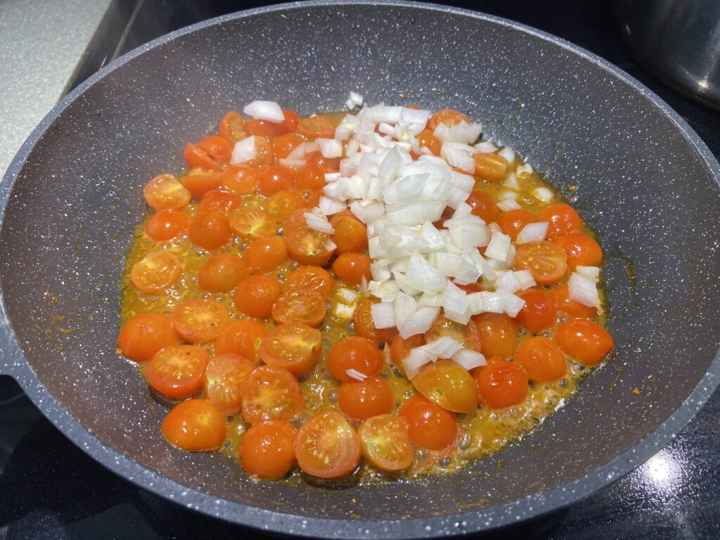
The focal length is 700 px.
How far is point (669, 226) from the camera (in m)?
0.320
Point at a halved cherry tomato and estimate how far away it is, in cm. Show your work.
Position in the image: (328, 446)
Edges: (304, 422), (352, 471)
Span in the image = √((352 − 304)² + (471 − 422)²) = 69 px
Physical span ≈ 2.6 cm
Distance = focal length × physical span ÷ span in the image = 700 × 2.6 ÷ 69 = 26.4 cm
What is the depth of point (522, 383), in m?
0.292
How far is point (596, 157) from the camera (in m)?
0.358
